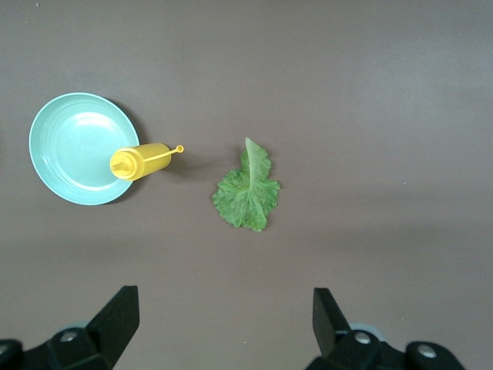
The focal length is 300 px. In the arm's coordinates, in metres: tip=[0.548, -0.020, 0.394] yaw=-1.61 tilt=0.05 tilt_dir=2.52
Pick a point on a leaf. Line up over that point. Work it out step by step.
Leaf: at (245, 196)
Going straight down, the gripper lands at: (246, 185)
Gap right in the picture ≈ -0.003 m
Gap up in the picture ≈ -0.021 m
Picture right, in the arm's axes = (cos(yaw), sin(yaw)) = (cos(-1.61), sin(-1.61)) = (-0.039, -0.999)
Picture up, in the arm's axes = (-sin(yaw), cos(yaw)) = (0.999, -0.039)
Move = gap right · picture right + gap up · picture up = -0.003 · (-0.039, -0.999) + (-0.021) · (0.999, -0.039) = (-0.021, 0.004) m
Goal = tip + move = (0.548, -0.020) + (-0.021, 0.004) = (0.527, -0.016) m
Distance to move = √((-0.021)² + 0.004²) = 0.021 m
Lined up before moving (within 0.02 m)? 0.021 ≥ 0.02, so no
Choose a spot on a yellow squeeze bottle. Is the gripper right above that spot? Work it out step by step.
Yellow squeeze bottle: at (132, 162)
Going straight down, the gripper lands at: (246, 185)
Gap right in the picture ≈ -0.149 m
Gap up in the picture ≈ 0.055 m
Picture right, in the arm's axes = (cos(yaw), sin(yaw)) = (cos(-1.61), sin(-1.61)) = (-0.039, -0.999)
Picture up, in the arm's axes = (-sin(yaw), cos(yaw)) = (0.999, -0.039)
Move = gap right · picture right + gap up · picture up = -0.149 · (-0.039, -0.999) + 0.055 · (0.999, -0.039) = (0.061, 0.147) m
Goal = tip + move = (0.548, -0.020) + (0.061, 0.147) = (0.609, 0.127) m
Distance to move = √(0.061² + 0.147²) = 0.159 m
Lined up (within 0.02 m)? 0.159 ≥ 0.02, so no
